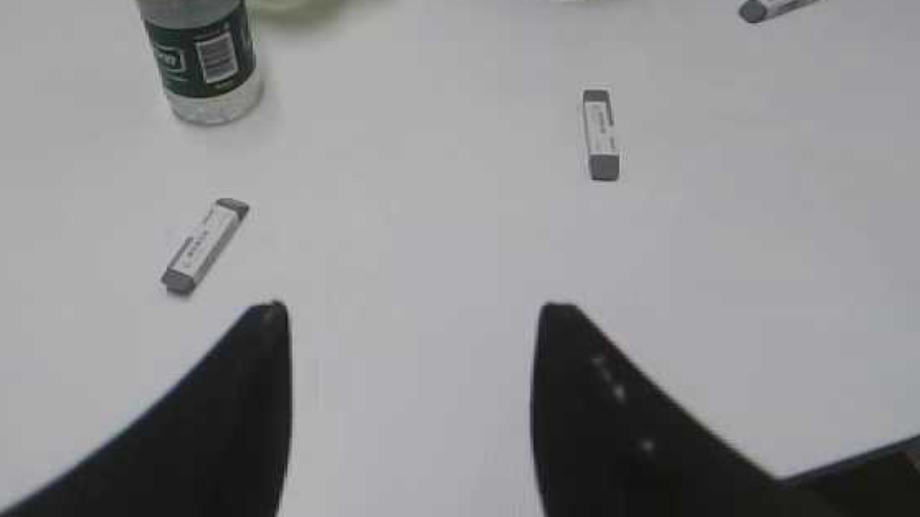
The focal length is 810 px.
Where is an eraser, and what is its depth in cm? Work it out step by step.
Pixel: (205, 245)
Edge pixels: (171, 291), (237, 199)
Apparent span = √((237 − 171)² + (291 − 199)²) = 113 px
Physical span ≈ 6.2 cm
Distance from the camera = focal length × physical span / apparent span = 810 × 6.2 / 113 = 44.4 cm
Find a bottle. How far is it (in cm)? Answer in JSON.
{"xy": [195, 9], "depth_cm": 44.3}
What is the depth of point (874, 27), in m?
0.557
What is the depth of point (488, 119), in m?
0.504
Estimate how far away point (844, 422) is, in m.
0.368
